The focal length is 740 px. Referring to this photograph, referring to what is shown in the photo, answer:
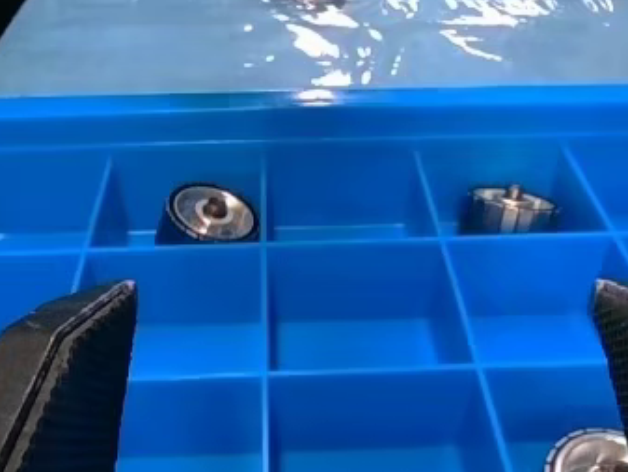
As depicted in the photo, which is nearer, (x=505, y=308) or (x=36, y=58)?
(x=505, y=308)

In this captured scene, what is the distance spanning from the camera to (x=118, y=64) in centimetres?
38.1

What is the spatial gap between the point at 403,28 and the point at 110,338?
1.187ft

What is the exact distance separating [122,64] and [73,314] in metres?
0.321

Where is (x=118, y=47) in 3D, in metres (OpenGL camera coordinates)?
(-0.108, 0.103, -0.397)

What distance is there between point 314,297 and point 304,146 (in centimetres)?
5.4

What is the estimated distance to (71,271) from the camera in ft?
0.682

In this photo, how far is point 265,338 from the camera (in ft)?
0.637

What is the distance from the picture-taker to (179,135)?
9.44 inches

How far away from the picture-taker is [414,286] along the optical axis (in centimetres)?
22.2

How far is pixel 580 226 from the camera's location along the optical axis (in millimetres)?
240

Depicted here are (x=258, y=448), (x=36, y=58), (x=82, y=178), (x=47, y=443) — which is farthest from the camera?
(x=36, y=58)

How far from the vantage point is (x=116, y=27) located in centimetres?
41.7

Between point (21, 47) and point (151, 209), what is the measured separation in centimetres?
20.2

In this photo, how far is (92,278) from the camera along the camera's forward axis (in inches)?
8.24

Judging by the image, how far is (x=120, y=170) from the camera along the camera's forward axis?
0.798 ft

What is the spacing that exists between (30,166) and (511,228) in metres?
0.159

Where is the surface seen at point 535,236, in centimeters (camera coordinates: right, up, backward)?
(6.5, 0.0, -21.9)

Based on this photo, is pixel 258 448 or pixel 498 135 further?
pixel 498 135

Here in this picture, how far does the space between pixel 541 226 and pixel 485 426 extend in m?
0.088

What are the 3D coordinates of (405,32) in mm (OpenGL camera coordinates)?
(51, 114, -414)

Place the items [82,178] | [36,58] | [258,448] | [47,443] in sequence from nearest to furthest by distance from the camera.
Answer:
1. [47,443]
2. [258,448]
3. [82,178]
4. [36,58]

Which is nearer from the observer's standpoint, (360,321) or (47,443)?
(47,443)
